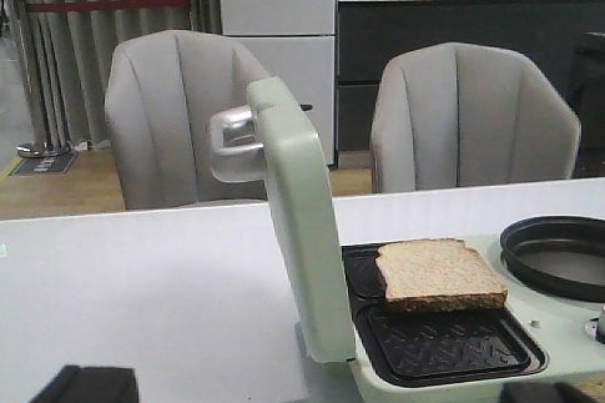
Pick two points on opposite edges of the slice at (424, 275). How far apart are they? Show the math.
Physical span ≈ 10.5 cm
Edges: (382, 277), (495, 272)
Apparent span = √((495 − 382)² + (277 − 272)²) = 113 px
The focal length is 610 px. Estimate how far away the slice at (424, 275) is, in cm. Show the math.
Distance = focal length × physical span ÷ apparent span = 610 × 10.5 ÷ 113 = 56.7 cm
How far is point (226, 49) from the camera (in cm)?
171.4
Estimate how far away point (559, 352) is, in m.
0.48
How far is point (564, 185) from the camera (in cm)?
101.2
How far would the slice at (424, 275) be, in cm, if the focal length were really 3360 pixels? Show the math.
Distance = focal length × physical span ÷ apparent span = 3360 × 10.5 ÷ 113 = 312.2 cm
